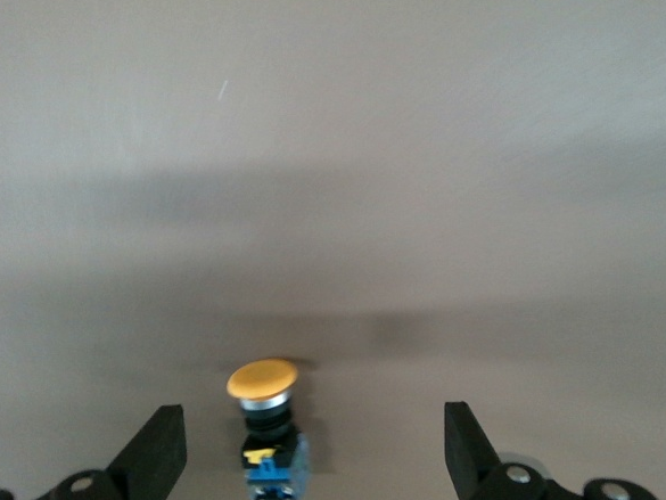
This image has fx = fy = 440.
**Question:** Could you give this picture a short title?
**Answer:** Push Button Between Gripper Fingers

**Question:** Please tell me the depth of pixel (126, 435) as seen from the camera. (Unit: cm) Tell me briefly.
**Answer:** Somewhere near 30.5 cm.

**Question:** How far does the button at (270, 429) lie from the point of view of this shot in cm? Tell me briefly.
**Answer:** Maybe 25.5 cm.

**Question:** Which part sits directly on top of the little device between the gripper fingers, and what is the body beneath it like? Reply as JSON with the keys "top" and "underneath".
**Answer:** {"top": "round yellow-orange cap", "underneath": "black and blue body"}

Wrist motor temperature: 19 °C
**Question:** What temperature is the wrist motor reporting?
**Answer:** The wrist motor is reporting 19 °C.

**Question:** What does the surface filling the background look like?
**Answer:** A plain, smooth, greyish surface

**Question:** Measure the straight-line distance from pixel (85, 46) to the button at (270, 429). (Unit: cm) Tell me briefly.
**Answer:** Best guess: 24.1 cm.

